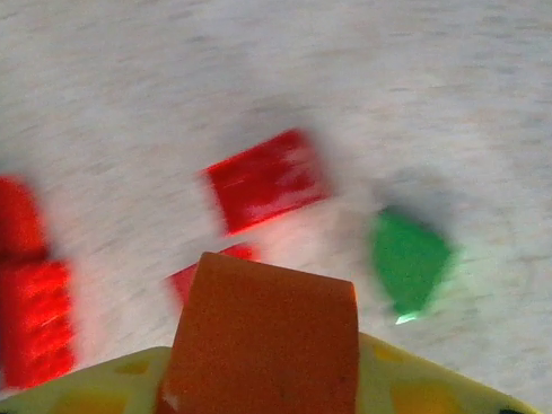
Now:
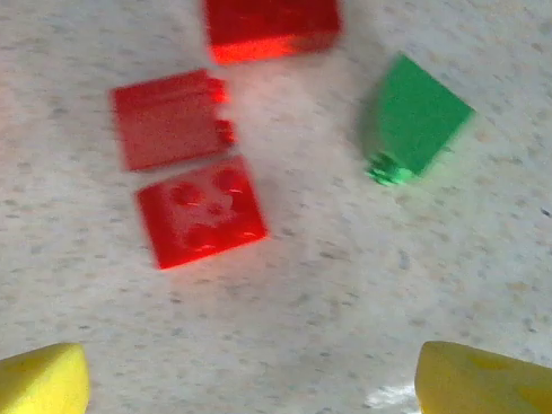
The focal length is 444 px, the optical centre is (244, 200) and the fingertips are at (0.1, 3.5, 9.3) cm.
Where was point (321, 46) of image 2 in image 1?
[318, 199]
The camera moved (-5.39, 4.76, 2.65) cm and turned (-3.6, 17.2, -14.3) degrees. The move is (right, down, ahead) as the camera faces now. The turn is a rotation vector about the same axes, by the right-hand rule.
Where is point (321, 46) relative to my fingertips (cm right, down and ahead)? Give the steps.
Same point in image 1: (318, 199)
Lens distortion: small
Corrected for the turn = (318, 199) rotated by (3.6, -17.2, 14.3) degrees = (186, 173)
Shift in x = 186 - 321 = -135 px
Pixels from centre = 186 - 244 = -58 px
Depth = (focal length * move right - pixels from centre * move ahead) / shift = (444 * (-5.39) - (-58) * 2.65) / (-135) = (-2393.16 - (-153.7)) / (-135) = -2239.46 / (-135) = 16.6 cm
Right of the camera = (x - centre x) * depth / focal length = (321 - 244) * 16.6 / 444 = 2.9 cm
Down from the camera = (y - centre y) * depth / focal length = (46 - 200) * 16.6 / 444 = -5.8 cm
From the fingertips = (right, down, depth) - fingertips = (2.9, -5.8, 16.6) - (0.1, 3.5, 9.3) = (2.8, -9.3, 7.3) cm
Between the fingers? no
